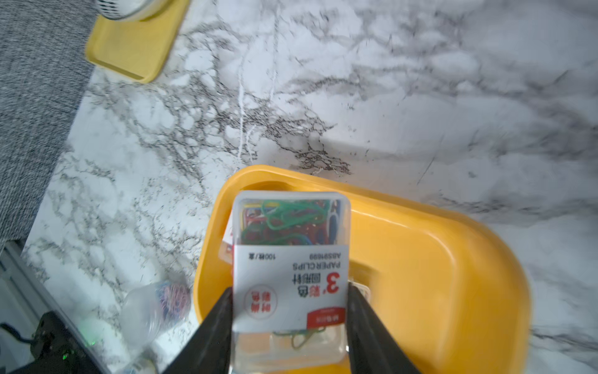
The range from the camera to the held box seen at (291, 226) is 8.6 centimeters.
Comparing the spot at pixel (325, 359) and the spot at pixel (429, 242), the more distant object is the spot at pixel (429, 242).
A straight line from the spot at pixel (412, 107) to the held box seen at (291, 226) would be 21.2 centimeters long.
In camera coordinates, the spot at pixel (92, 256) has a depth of 35.8 centimeters.
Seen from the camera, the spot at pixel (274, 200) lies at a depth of 8.6 centimeters.
